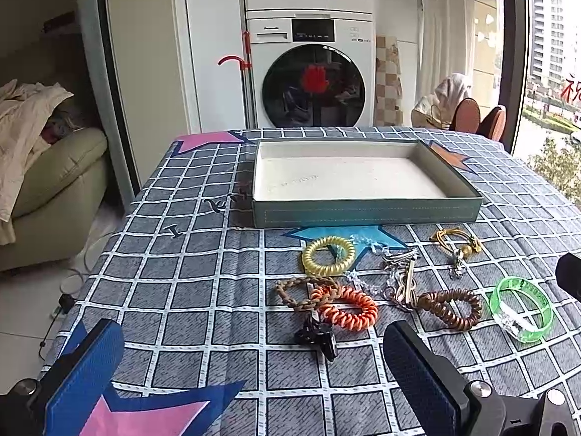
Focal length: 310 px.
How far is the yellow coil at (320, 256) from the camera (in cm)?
29.9
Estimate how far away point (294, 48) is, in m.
1.21
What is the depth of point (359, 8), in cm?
108.3
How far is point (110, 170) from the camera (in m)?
1.30
